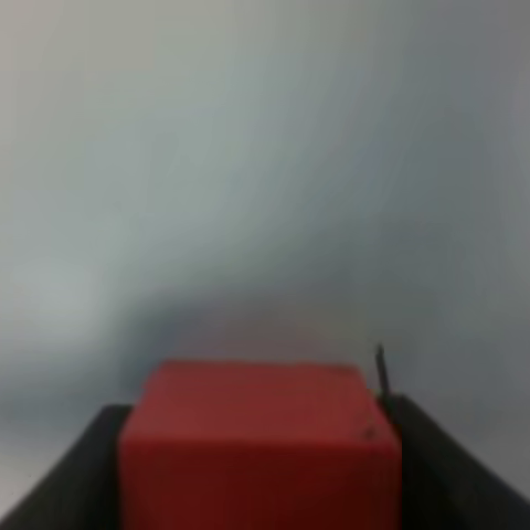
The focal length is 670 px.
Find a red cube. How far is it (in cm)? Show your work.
Pixel: (233, 446)
Opposite edges: (119, 446), (400, 446)
Size in the image = 400 - 119 = 281 px
True size: about 3.9 cm
Depth = focal length * true size / size in the image = 670 * 3.9 / 281 = 9.3 cm
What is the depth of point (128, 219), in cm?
13.0
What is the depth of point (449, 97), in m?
0.126
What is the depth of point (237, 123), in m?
0.128
